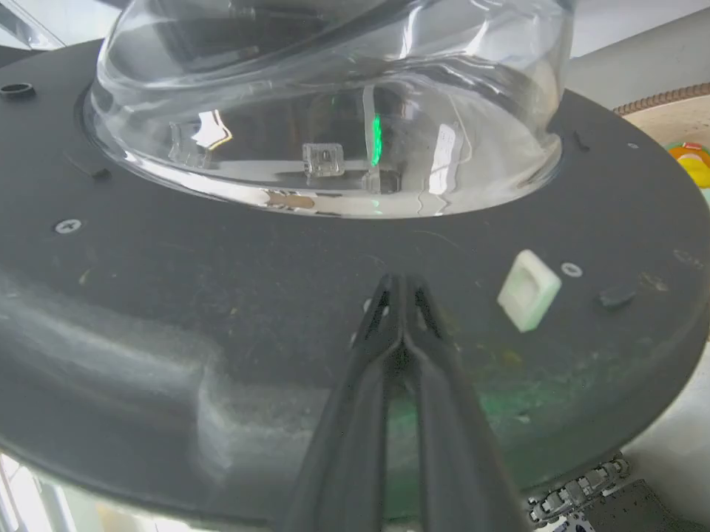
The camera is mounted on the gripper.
A string stretched from the spot at pixel (704, 373) to the spot at pixel (583, 58) would measure 520 mm.
Looking through the camera, the spot at pixel (704, 373) is about 448 mm away.
From where the picture was taken, the spot at pixel (651, 54) is about 451 mm away.
